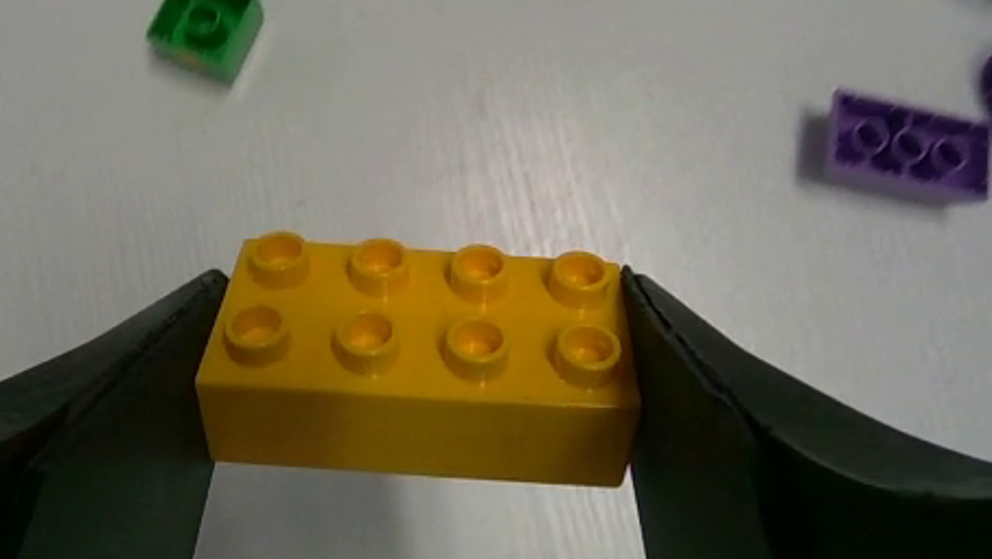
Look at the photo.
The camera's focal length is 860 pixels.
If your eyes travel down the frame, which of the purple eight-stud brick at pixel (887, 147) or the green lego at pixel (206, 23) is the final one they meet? the purple eight-stud brick
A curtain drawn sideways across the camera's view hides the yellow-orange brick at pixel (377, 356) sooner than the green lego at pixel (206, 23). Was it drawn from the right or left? right
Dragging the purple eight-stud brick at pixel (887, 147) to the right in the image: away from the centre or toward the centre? away from the centre
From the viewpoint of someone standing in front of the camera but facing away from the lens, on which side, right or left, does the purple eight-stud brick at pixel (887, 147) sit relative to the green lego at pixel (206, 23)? right
